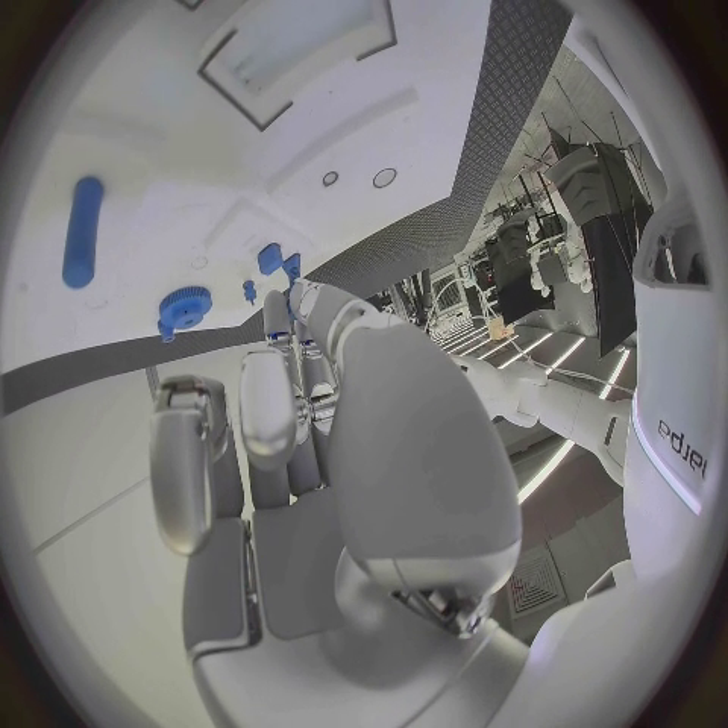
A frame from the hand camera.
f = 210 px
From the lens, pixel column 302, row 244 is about 0.202m away.
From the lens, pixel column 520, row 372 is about 0.345m away.
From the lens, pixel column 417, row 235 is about 0.321m away.
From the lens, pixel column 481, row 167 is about 0.171m away.
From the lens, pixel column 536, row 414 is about 0.322m away.
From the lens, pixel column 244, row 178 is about 0.097m away.
